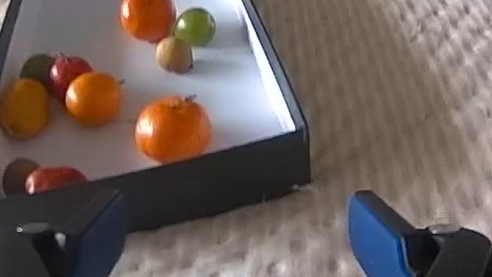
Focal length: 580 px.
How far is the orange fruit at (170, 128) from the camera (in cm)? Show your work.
Actual size ≈ 4.1 cm
Opposite edges: (134, 136), (209, 121)
Size in the image = √((209 − 134)² + (136 − 121)²) = 76 px
Depth = focal length × actual size / size in the image = 580 × 4.1 / 76 = 31.3 cm
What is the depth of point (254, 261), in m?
0.239
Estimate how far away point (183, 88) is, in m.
0.371
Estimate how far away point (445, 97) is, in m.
0.322
